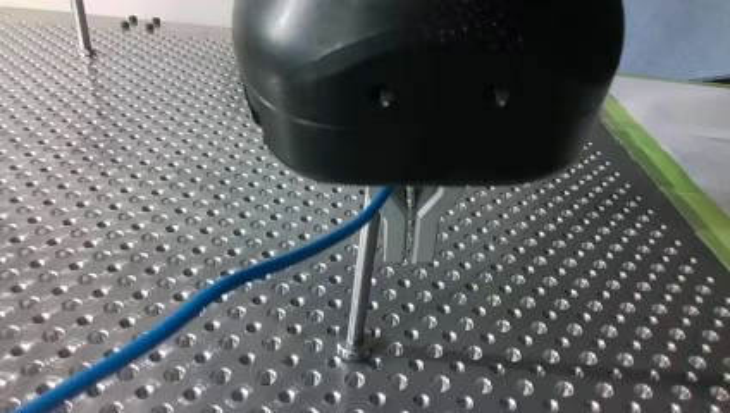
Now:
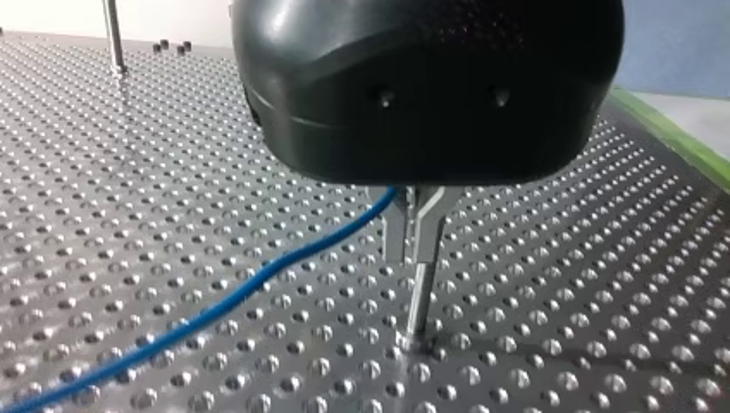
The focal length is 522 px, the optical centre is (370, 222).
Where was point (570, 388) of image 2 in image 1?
[485, 392]
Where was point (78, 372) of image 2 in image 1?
[52, 386]
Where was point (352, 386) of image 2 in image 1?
[294, 395]
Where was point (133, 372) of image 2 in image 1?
[102, 385]
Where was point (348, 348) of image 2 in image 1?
[294, 358]
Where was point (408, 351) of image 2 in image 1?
[349, 360]
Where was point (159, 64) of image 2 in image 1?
[127, 45]
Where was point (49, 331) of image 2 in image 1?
[25, 346]
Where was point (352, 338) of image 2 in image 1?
[298, 348]
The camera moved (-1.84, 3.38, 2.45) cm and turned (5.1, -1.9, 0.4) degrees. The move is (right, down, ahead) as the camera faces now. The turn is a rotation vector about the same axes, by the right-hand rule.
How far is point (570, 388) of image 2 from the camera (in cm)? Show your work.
Match in image 1: (485, 392)
Lens distortion: small
Without the rotation = (485, 392) rotated by (-5.1, 1.9, -0.4) degrees = (509, 446)
Disparity in x = 509 - 570 = -61 px
Pixels from centre = 509 - 370 = 139 px
Depth = (focal length * move right - pixels from centre * move ahead) / disparity = (522 * (-1.84) - 139 * 2.45) / (-61) = (-960.48 - 340.55) / (-61) = -1301.03 / (-61) = 21.3 cm
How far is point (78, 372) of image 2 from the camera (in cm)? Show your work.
Match in image 1: (52, 386)
Lens distortion: small
Without the rotation = (52, 386) rotated by (-5.1, 1.9, -0.4) degrees = (67, 437)
Disparity in y = 437 - 372 = 65 px
Pixels from centre = 437 - 222 = 215 px
Depth = (focal length * move down - pixels from centre * move ahead) / disparity = (522 * 3.38 - 215 * 2.45) / 65 = (1764.36 - 526.75) / 65 = 1237.61 / 65 = 19.0 cm
